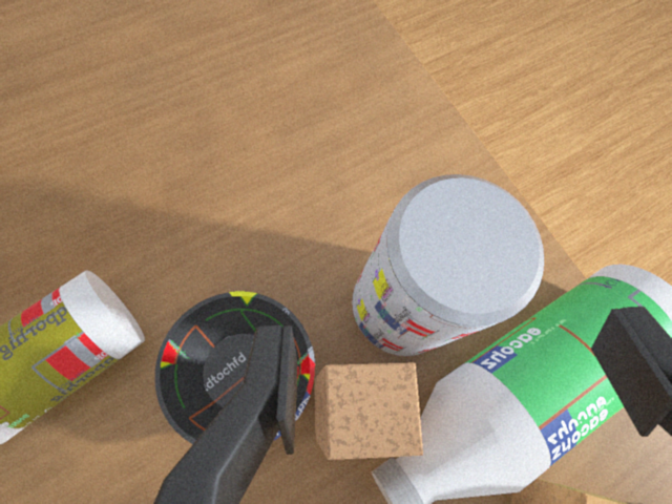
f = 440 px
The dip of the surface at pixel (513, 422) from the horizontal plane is 3 degrees.
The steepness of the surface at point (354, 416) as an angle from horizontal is 0 degrees.
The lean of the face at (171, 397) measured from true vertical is 31 degrees.
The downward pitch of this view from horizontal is 70 degrees.
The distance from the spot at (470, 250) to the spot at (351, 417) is 80 millimeters.
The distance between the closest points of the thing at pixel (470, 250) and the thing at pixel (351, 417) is 17 millimeters.
